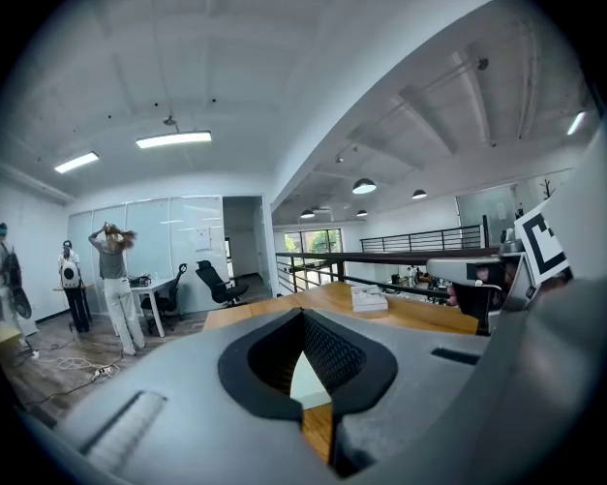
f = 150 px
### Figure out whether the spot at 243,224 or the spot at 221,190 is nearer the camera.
the spot at 221,190

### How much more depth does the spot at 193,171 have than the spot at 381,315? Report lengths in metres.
1.9 metres

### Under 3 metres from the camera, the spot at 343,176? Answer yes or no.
no

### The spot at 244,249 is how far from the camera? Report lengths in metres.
5.8 metres

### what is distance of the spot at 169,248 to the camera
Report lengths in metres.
2.3 metres

